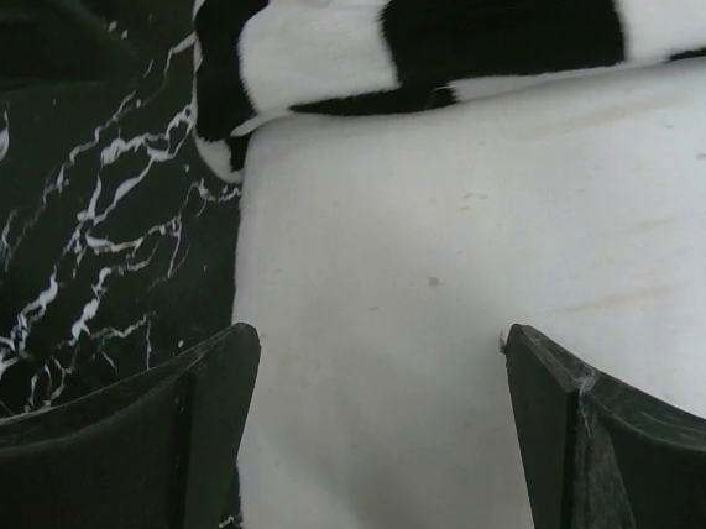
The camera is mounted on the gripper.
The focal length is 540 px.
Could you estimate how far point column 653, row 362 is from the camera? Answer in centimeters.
13.9 cm

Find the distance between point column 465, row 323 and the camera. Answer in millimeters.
161 mm

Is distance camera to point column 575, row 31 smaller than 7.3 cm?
no

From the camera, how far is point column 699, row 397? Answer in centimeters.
13.4 cm

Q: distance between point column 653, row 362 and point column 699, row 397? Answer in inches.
0.6 in

